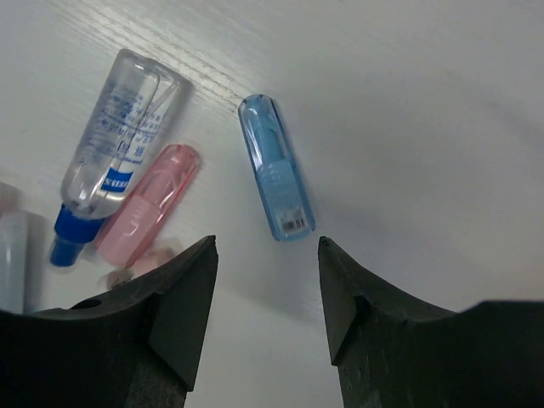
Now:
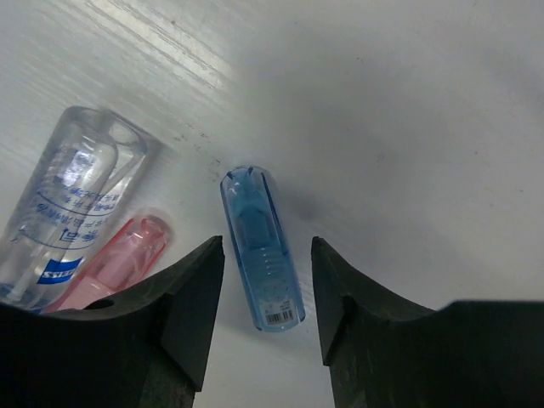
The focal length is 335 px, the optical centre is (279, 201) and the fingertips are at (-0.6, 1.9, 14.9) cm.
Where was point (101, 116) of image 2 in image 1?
[146, 59]
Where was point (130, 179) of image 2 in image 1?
[169, 105]
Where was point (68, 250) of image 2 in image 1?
[123, 161]
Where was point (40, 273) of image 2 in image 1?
[102, 180]
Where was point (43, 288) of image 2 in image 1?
[104, 202]
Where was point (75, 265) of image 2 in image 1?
[128, 178]
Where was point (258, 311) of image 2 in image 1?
[275, 220]
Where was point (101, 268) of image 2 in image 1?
[146, 187]
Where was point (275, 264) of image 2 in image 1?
[285, 176]
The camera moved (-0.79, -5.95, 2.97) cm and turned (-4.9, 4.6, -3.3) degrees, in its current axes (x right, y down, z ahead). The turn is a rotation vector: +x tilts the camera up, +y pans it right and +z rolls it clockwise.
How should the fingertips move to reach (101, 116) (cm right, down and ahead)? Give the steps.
Same point in image 1: (146, 59)
Lens distortion: small
With the camera's turn undone = (146, 59) rotated by (4.9, -4.6, 3.3) degrees = (117, 9)
Shift in y = 9 - 116 = -107 px
Pixels from centre = 9 - 201 = -192 px
Depth = (focal length · move down - pixels from centre · move ahead) / shift = (335 · (-5.95) - (-192) · 2.97) / (-107) = (-1993.25 - (-570.24)) / (-107) = -1423.01 / (-107) = 13.3 cm
Right of the camera = (x - centre x) · depth / focal length = (101 - 279) · 13.3 / 335 = -7.1 cm
Down from the camera = (y - centre y) · depth / focal length = (116 - 201) · 13.3 / 335 = -3.4 cm
From the fingertips = (right, down, depth) - fingertips = (-7.1, -3.4, 13.3) - (-0.6, 1.9, 14.9) = (-6.5, -5.3, -1.6) cm
Between the fingers? no
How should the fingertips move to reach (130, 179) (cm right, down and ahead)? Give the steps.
Same point in image 1: (169, 105)
Lens distortion: small
With the camera's turn undone = (169, 105) rotated by (4.9, -4.6, 3.3) degrees = (141, 62)
Shift in y = 62 - 179 = -117 px
Pixels from centre = 62 - 201 = -139 px
Depth = (focal length · move down - pixels from centre · move ahead) / shift = (335 · (-5.95) - (-139) · 2.97) / (-117) = (-1993.25 - (-412.83)) / (-117) = -1580.42 / (-117) = 13.5 cm
Right of the camera = (x - centre x) · depth / focal length = (130 - 279) · 13.5 / 335 = -6.0 cm
Down from the camera = (y - centre y) · depth / focal length = (179 - 201) · 13.5 / 335 = -0.9 cm
From the fingertips = (right, down, depth) - fingertips = (-6.0, -0.9, 13.5) - (-0.6, 1.9, 14.9) = (-5.4, -2.8, -1.4) cm
Between the fingers? no
